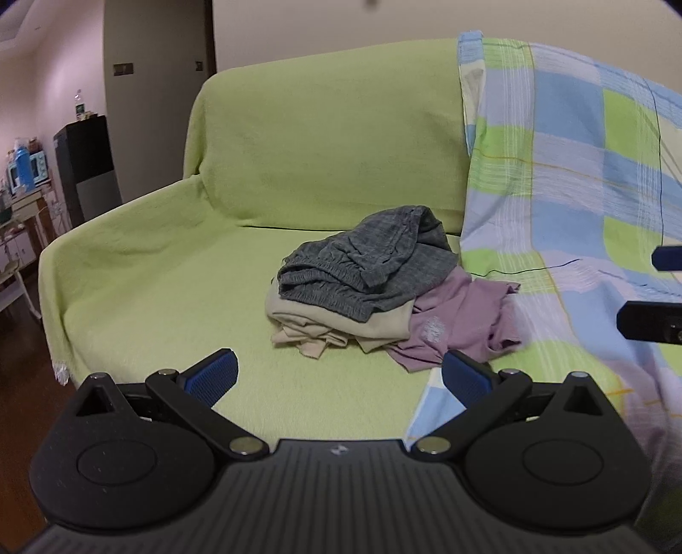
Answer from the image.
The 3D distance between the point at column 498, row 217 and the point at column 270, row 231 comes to 53cm.
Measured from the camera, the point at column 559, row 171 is 49cm away.
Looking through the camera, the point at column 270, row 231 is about 79cm away.
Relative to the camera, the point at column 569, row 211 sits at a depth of 49cm.
